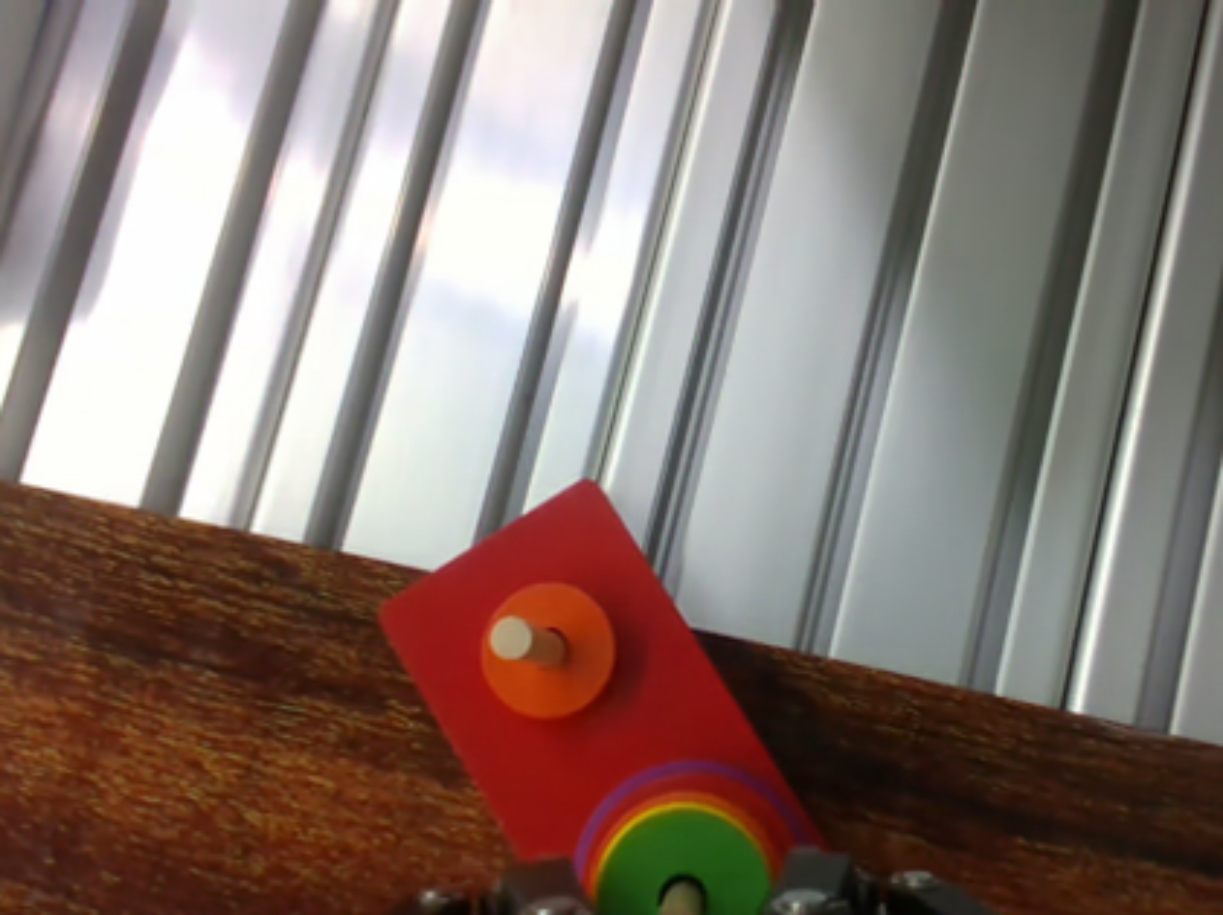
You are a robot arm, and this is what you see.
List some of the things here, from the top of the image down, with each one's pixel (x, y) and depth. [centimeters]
- red board with pegs: [550, 655], 27.2 cm
- orange ring: [527, 689], 28.3 cm

